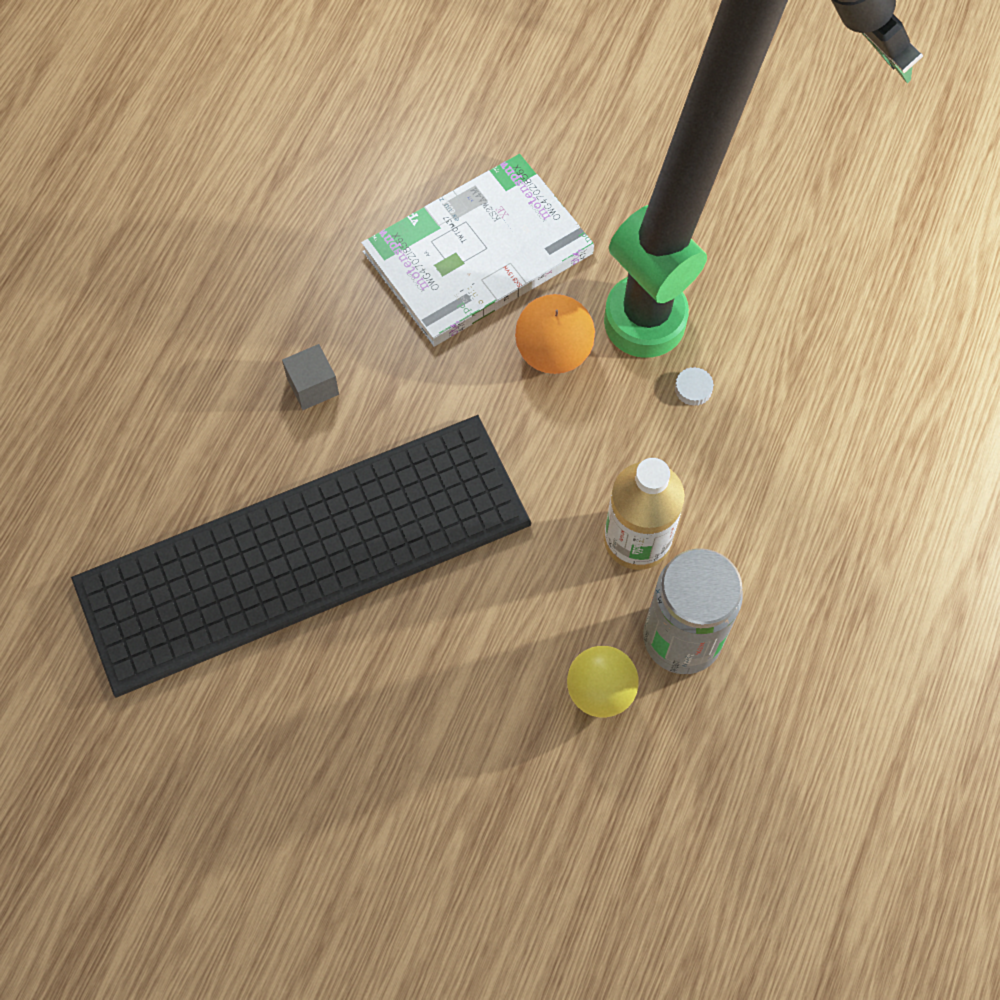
How far away does the cap near <694, 386> sit from the point where this was shot (feet)? Use a full sentence. Answer: The distance between the lens and the cap near <694, 386> is 5.2 ft.
How far away does the book near <477, 249> sit from the point where this was shot (feet)? Use a full sentence. Answer: The distance between the lens and the book near <477, 249> is 5.4 ft.
How far away does the spot at <816, 310> sit from the point where this was shot (feet)? Use a full sentence. Answer: The distance between the lens and the spot at <816, 310> is 5.4 ft.
How far away does the keyboard near <297, 554> sit from the point where this was shot (feet)? Use a full sentence. Answer: The distance between the lens and the keyboard near <297, 554> is 4.9 ft.
How far away does the spot at <362, 466> sit from the point where this was shot (feet)? Use a full sentence. Answer: The distance between the lens and the spot at <362, 466> is 5.1 ft.
How far away does the spot at <194, 622> sit from the point where this was shot (feet)? Use a full sentence. Answer: The distance between the lens and the spot at <194, 622> is 4.8 ft.
What is the depth value of the spot at <630, 339> (feet)? Use a full sentence. Answer: The image puts the spot at <630, 339> at a depth of 5.2 ft.
